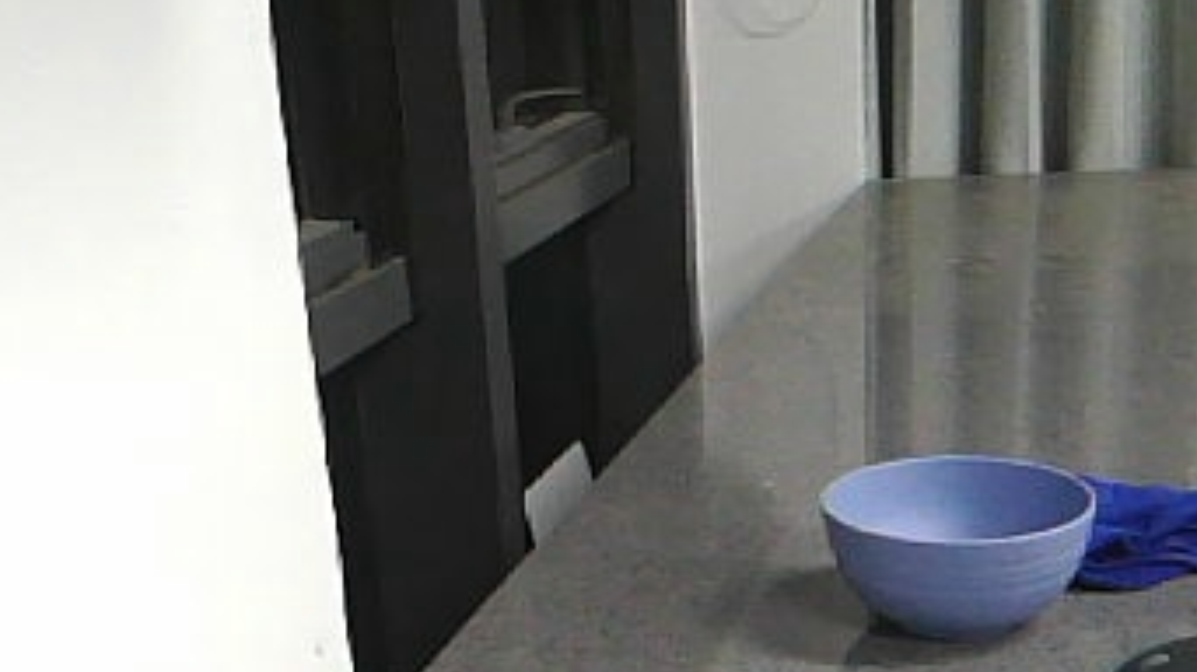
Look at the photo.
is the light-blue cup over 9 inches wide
no
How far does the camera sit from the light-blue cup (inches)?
35.3
